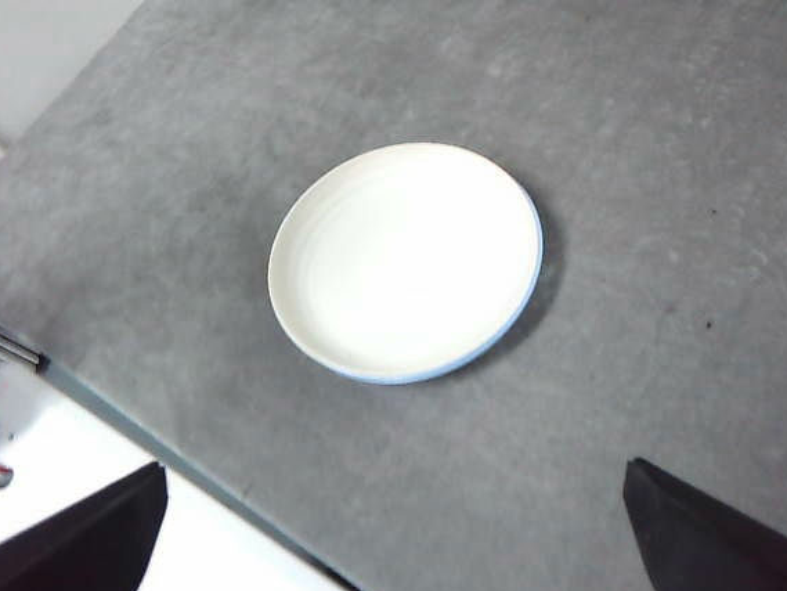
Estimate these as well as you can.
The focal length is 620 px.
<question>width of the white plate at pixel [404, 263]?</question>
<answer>7.8in</answer>
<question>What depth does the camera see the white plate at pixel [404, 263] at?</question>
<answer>18.8in</answer>
